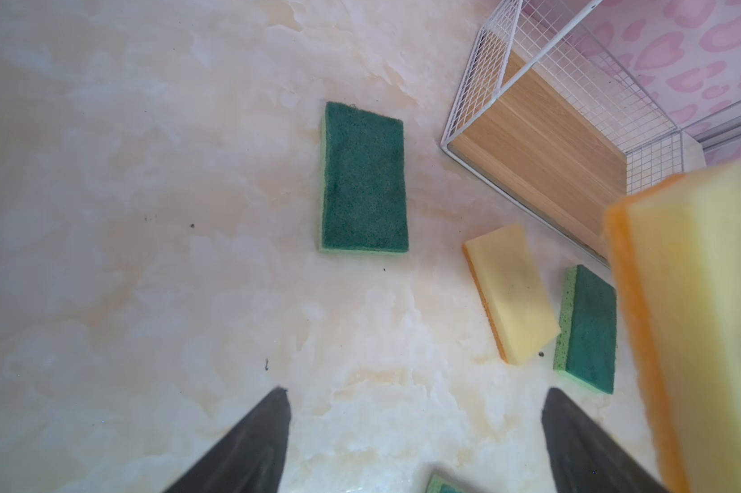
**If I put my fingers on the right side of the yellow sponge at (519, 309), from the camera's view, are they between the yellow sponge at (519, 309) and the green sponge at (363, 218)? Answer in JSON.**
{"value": "no"}

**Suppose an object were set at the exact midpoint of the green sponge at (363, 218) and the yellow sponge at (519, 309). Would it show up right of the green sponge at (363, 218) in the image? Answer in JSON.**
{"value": "yes"}

